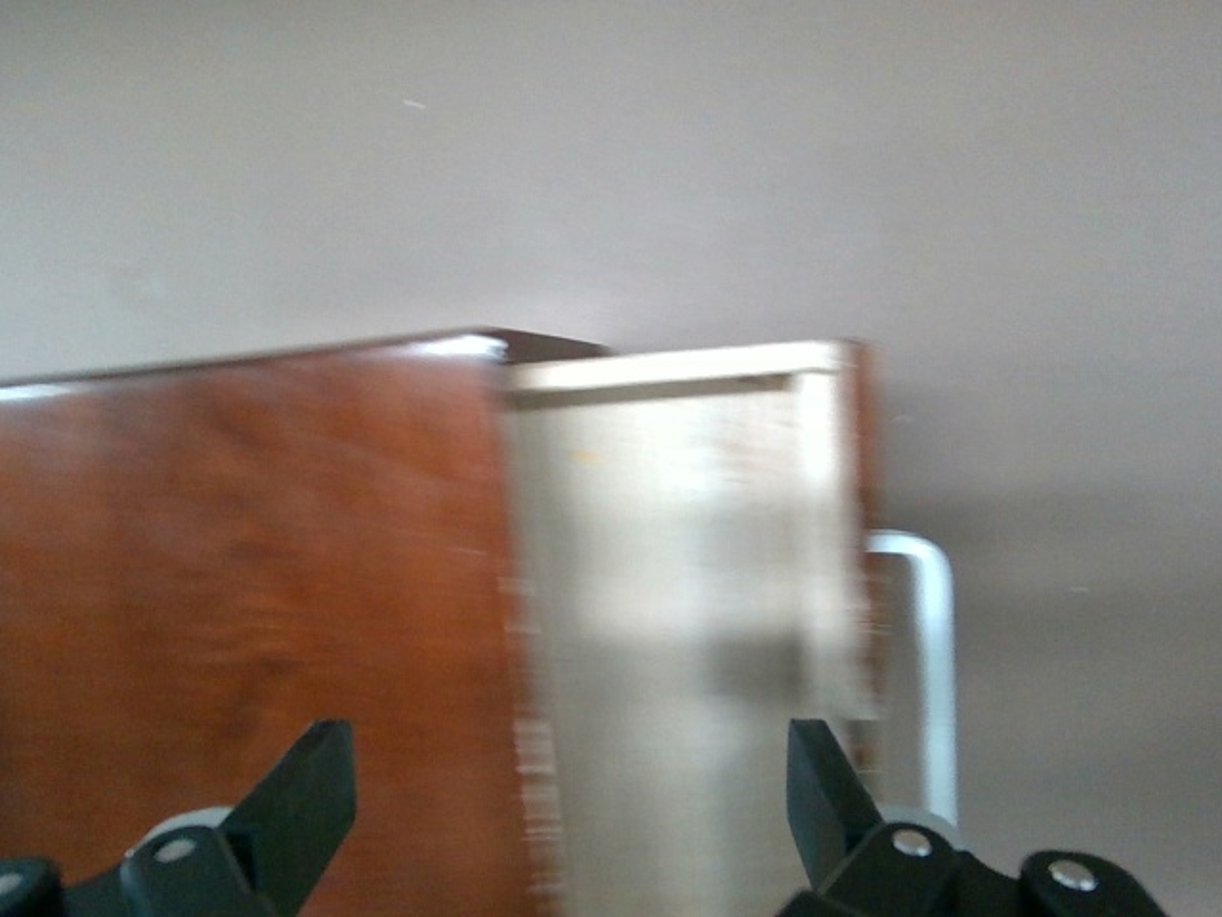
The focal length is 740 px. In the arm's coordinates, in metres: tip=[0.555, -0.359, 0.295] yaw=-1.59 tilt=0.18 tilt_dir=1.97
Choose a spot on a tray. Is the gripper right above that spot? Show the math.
Tray: pixel (669, 572)
Going straight down, the gripper lands at: (655, 545)
Gap right in the picture ~ 0.006 m
Gap up in the picture ~ -0.012 m
Picture right, in the arm's axes = (cos(yaw), sin(yaw)) = (cos(-1.59), sin(-1.59)) = (-0.019, -1.000)
Picture up, in the arm's axes = (-sin(yaw), cos(yaw)) = (1.000, -0.019)
Move = gap right * picture right + gap up * picture up = 0.006 * (-0.019, -1.000) + (-0.012) * (1.000, -0.019) = (-0.012, -0.006) m
Goal = tip + move = (0.555, -0.359) + (-0.012, -0.006) = (0.543, -0.365) m
Distance to move = sqrt((-0.012)**2 + (-0.006)**2) = 0.013 m
Lined up (within 0.02 m)? 0.013 < 0.02, so yes
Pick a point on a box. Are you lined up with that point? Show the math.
Box: pixel (249, 572)
Going straight down, the gripper lands at: (655, 545)
Gap right in the picture ~ -0.145 m
Gap up in the picture ~ 0.007 m (measured in the arm's xy plane; from this camera angle, the point appears below the landing spot)
Picture right, in the arm's axes = (cos(yaw), sin(yaw)) = (cos(-1.59), sin(-1.59)) = (-0.019, -1.000)
Picture up, in the arm's axes = (-sin(yaw), cos(yaw)) = (1.000, -0.019)
Move = gap right * picture right + gap up * picture up = -0.145 * (-0.019, -1.000) + 0.007 * (1.000, -0.019) = (0.010, 0.145) m
Goal = tip + move = (0.555, -0.359) + (0.010, 0.145) = (0.565, -0.214) m
Distance to move = sqrt(0.010**2 + 0.145**2) = 0.145 m
Lined up (within 0.02 m)? 0.145 >= 0.02, so no
